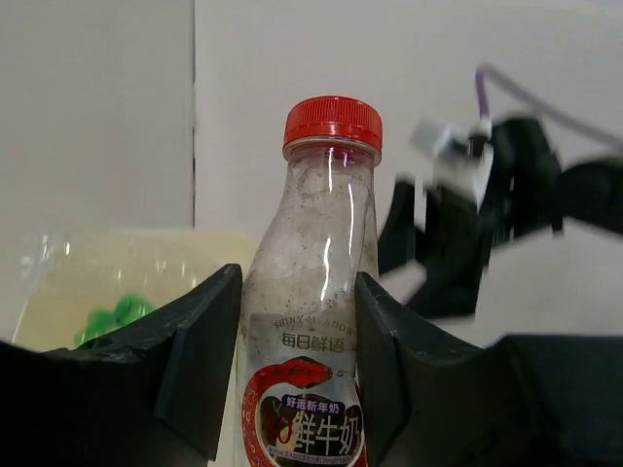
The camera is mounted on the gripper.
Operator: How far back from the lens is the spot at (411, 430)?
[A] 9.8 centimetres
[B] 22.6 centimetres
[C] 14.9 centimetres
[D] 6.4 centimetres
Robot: D
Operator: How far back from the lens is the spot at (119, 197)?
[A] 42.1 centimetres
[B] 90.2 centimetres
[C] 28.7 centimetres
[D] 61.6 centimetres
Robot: D
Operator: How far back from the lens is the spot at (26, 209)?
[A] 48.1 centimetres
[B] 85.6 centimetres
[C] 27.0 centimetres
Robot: A
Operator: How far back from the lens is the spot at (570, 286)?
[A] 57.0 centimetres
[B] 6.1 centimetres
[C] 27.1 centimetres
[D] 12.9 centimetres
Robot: A
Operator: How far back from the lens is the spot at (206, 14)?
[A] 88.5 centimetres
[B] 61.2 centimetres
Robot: B
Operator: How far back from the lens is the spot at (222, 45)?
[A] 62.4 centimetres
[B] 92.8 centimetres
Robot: A
